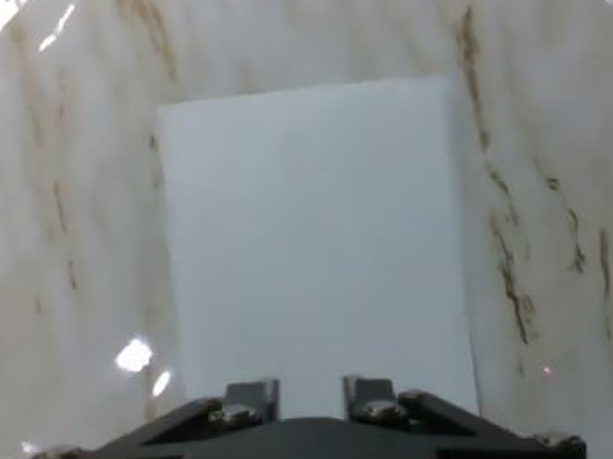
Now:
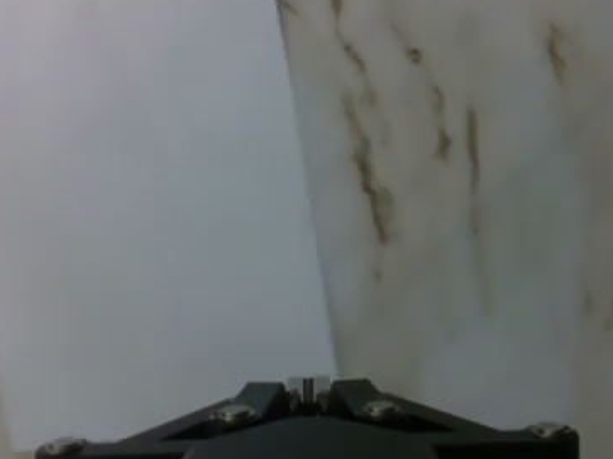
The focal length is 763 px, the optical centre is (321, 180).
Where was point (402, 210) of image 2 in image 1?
[540, 315]
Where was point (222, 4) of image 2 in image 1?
[391, 138]
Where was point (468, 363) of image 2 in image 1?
[598, 451]
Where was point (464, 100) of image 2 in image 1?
[596, 223]
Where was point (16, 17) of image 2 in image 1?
[221, 144]
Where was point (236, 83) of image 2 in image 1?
[400, 202]
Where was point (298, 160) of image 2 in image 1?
[451, 268]
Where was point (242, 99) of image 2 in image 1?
[405, 215]
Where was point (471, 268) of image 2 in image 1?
[601, 367]
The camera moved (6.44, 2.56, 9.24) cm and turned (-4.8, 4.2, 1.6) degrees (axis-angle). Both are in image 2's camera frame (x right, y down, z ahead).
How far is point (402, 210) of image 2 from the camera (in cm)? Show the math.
Match in image 1: (540, 315)
Lens distortion: small
Corrected for the turn = (540, 315) rotated by (4.8, -4.2, -1.6) degrees = (481, 243)
Shift in x = 481 - 402 = 79 px
Pixels from centre = 481 - 321 = 160 px
Depth = (focal length * move right - pixels from centre * move ahead) / shift = (763 * 6.44 - 160 * 9.24) / 79 = (4913.72 - 1478.4) / 79 = 3435.32 / 79 = 43.5 cm
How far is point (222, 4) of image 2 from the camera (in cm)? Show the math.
Match in image 1: (391, 138)
Lens distortion: small
Corrected for the turn = (391, 138) rotated by (4.8, -4.2, -1.6) degrees = (333, 73)
Shift in x = 333 - 222 = 111 px
Pixels from centre = 333 - 321 = 12 px
Depth = (focal length * move right - pixels from centre * move ahead) / shift = (763 * 6.44 - 12 * 9.24) / 111 = (4913.72 - 110.88) / 111 = 4802.84 / 111 = 43.3 cm
